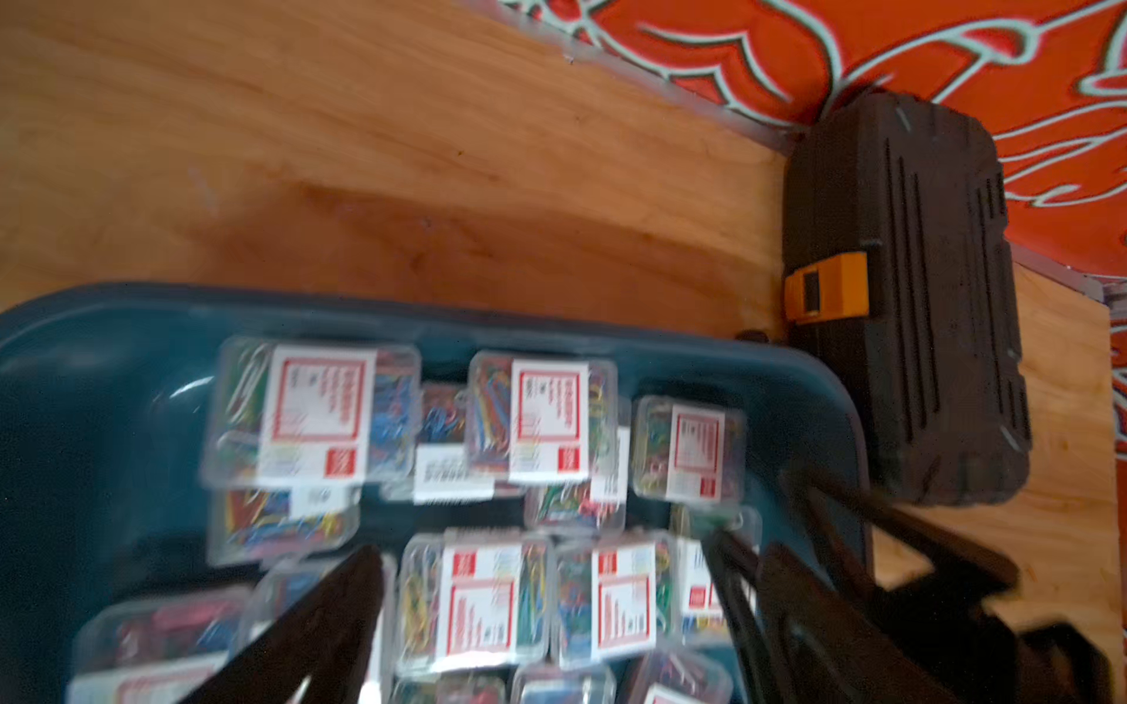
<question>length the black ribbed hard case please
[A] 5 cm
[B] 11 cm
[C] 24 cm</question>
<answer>C</answer>
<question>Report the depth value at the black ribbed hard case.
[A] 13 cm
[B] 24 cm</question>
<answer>B</answer>
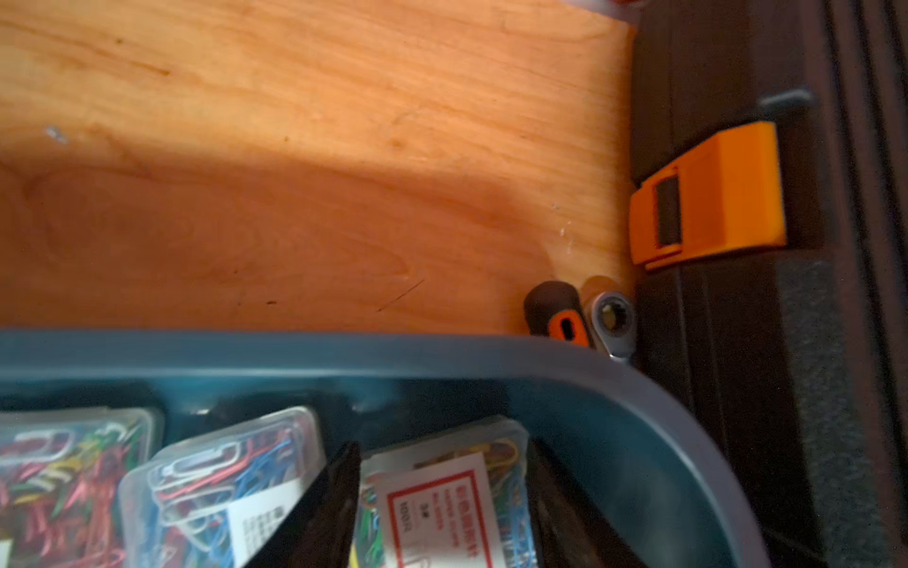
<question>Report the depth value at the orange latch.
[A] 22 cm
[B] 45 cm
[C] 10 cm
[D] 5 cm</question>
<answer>C</answer>
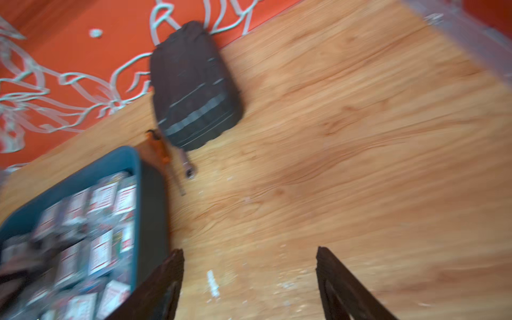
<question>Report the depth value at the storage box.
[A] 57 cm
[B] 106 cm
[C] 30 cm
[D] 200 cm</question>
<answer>C</answer>
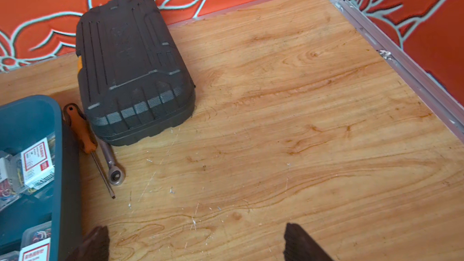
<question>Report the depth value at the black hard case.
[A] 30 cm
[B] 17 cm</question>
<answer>A</answer>
